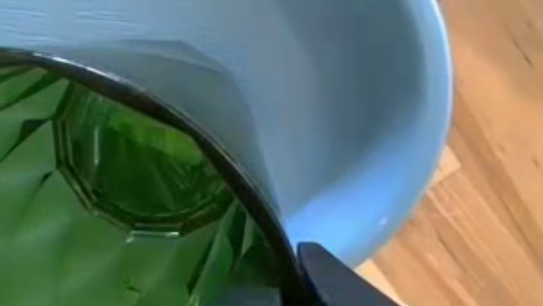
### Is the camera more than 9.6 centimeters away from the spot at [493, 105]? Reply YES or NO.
YES

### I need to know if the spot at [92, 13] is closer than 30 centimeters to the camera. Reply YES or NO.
YES

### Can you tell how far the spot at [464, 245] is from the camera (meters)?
~0.210 meters

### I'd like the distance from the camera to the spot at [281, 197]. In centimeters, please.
~20.5 centimeters

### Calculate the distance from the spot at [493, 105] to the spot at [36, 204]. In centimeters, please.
~14.7 centimeters

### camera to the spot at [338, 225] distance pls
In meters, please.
~0.190 meters

